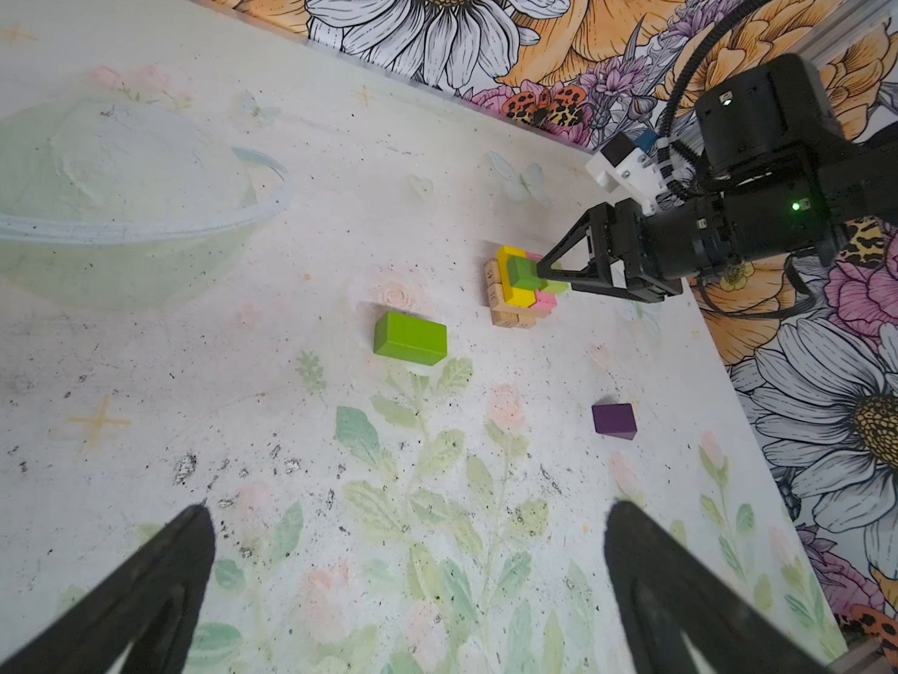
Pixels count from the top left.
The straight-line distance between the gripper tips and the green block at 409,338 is 10.5 in.
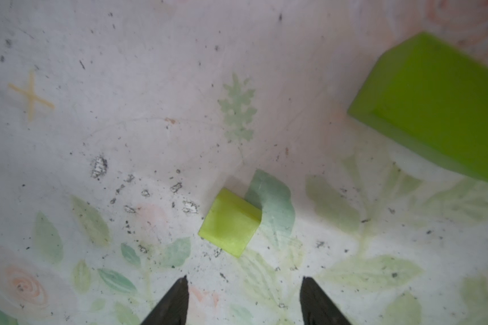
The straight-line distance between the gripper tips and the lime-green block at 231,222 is 1.3 in.
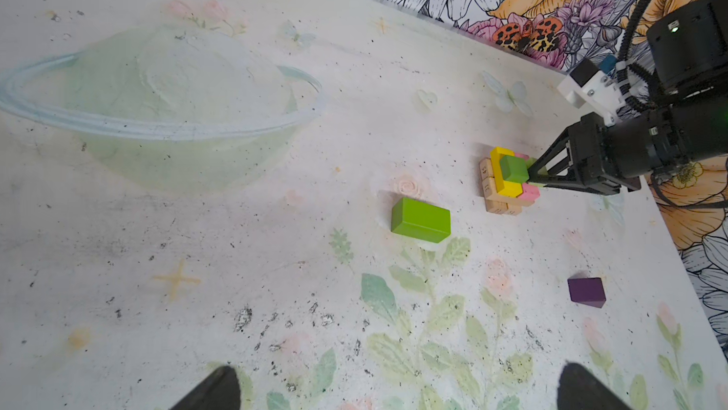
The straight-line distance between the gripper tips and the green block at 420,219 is 10.4 in.
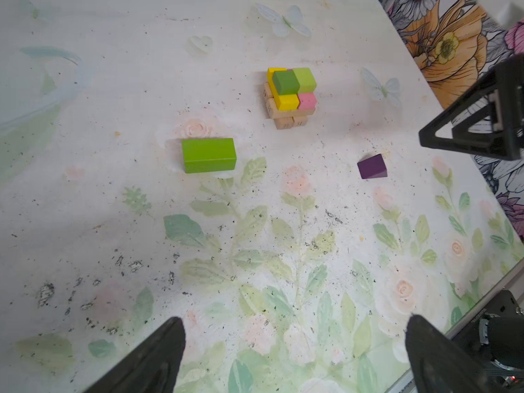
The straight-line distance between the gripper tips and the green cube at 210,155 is 9.2 in.
